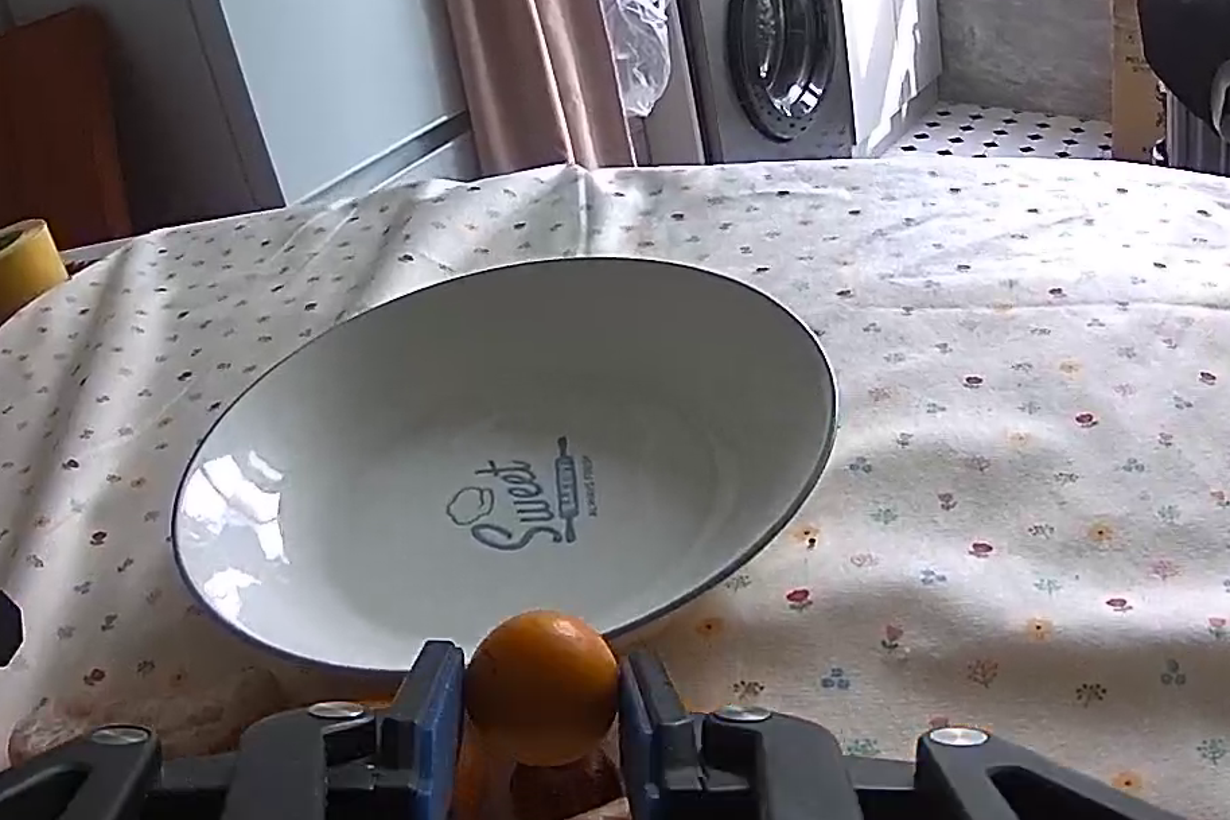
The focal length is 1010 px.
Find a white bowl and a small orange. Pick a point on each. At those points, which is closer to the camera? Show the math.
White bowl: at (590, 434), depth ≈ 34.3 cm
Small orange: at (545, 671), depth ≈ 13.3 cm
Comparison: 13.3 < 34.3
Answer: small orange
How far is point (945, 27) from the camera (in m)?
2.506
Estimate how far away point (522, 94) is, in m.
1.288
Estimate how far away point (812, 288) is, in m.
0.403
